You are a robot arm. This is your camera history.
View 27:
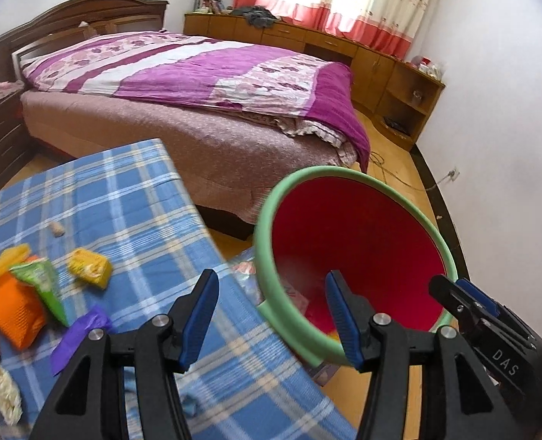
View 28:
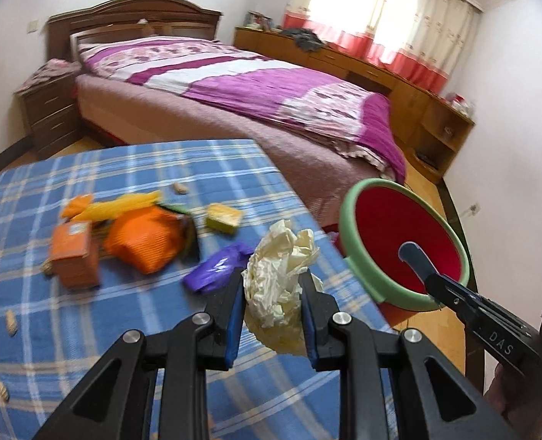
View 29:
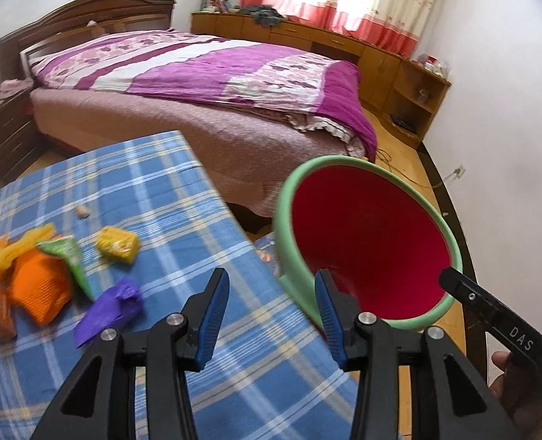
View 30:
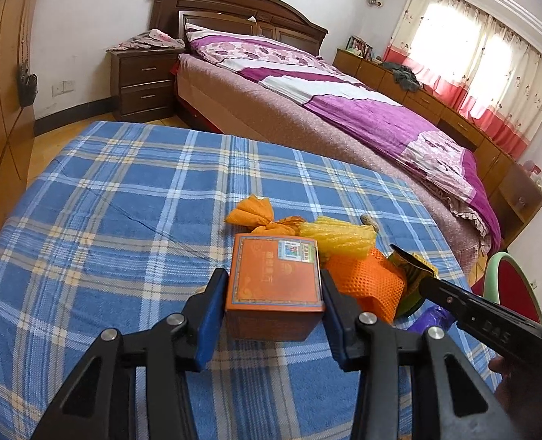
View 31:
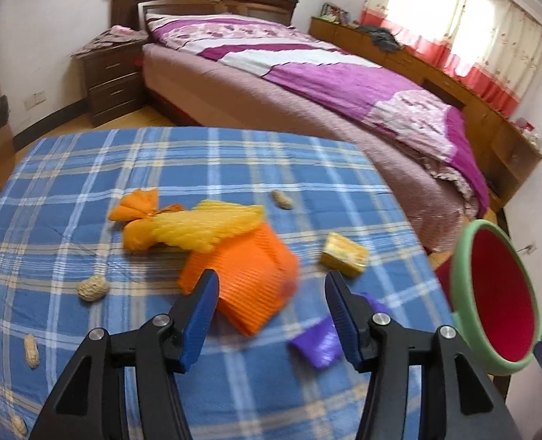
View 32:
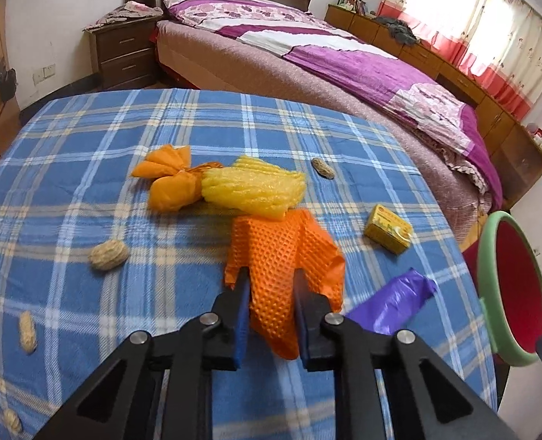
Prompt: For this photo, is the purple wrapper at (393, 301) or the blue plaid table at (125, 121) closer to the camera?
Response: the purple wrapper

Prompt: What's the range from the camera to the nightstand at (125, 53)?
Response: The depth is 95 centimeters.

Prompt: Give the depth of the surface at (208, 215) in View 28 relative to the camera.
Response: Depth: 27 centimeters.

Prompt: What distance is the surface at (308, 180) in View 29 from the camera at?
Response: 29 centimeters or so.

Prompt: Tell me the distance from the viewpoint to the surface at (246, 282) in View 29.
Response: It's about 21 centimeters away.

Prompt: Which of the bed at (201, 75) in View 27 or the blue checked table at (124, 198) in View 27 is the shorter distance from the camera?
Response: I'd say the blue checked table.

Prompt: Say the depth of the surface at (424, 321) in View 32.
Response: I'd estimate 15 centimeters.

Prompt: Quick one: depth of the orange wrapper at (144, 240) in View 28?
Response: Approximately 20 centimeters.

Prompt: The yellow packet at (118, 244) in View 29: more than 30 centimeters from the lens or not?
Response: No.

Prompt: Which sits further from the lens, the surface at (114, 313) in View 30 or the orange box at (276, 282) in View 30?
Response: The farther one is the surface at (114, 313) in View 30.

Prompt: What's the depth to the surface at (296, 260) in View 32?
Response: The depth is 12 centimeters.

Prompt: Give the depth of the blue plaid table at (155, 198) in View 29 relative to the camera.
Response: The depth is 25 centimeters.

